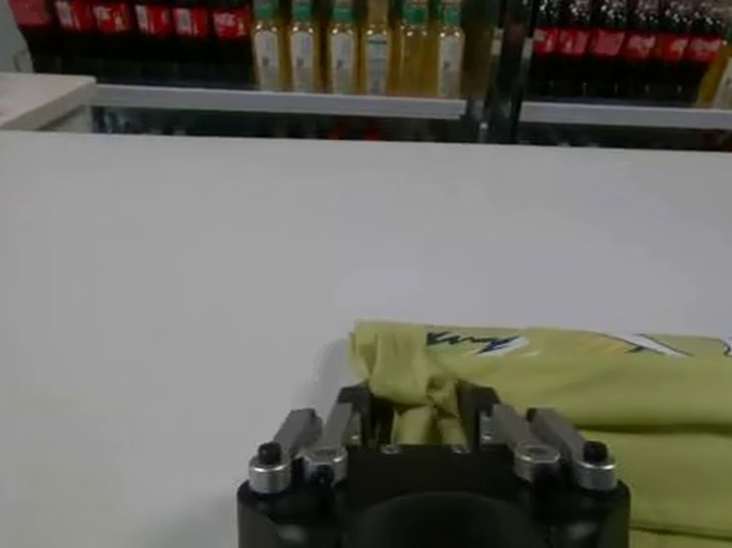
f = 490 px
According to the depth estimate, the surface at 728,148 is one thousand two hundred forty-eight millimetres from the camera.
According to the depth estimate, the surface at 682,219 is four hundred twenty-two millimetres from the camera.
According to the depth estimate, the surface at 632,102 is one thousand thirty-four millimetres from the camera.
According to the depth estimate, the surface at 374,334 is two hundred sixty-five millimetres from the camera.
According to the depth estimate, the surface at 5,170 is four hundred forty-five millimetres from the camera.
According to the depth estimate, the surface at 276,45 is nine hundred fifty-four millimetres from the camera.
